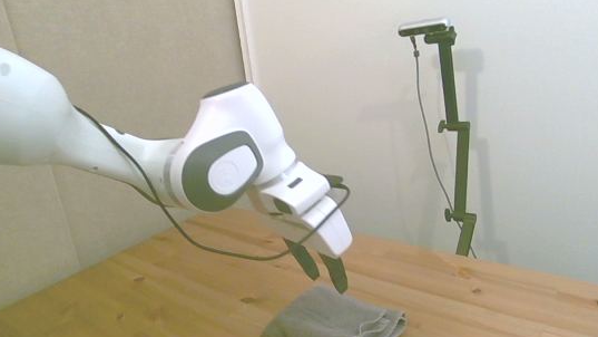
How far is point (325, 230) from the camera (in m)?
0.565
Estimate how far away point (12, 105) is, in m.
0.382
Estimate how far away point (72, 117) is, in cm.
48.4
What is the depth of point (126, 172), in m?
0.573
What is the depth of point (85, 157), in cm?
53.0
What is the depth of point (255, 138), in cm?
56.4
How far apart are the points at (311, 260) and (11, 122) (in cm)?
47.9
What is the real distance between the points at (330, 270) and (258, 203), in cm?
14.6
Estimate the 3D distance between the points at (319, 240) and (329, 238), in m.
0.026
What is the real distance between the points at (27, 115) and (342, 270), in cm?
46.1
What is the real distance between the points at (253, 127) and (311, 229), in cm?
15.6
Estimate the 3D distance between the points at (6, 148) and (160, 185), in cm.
19.3
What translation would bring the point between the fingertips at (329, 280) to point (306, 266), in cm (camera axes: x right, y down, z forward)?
-3.5, -2.0, 1.3
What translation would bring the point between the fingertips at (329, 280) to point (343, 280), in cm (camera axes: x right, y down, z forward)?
1.8, -1.0, -3.6
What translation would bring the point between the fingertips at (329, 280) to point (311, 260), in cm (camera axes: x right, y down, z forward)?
-2.7, -2.8, 1.7
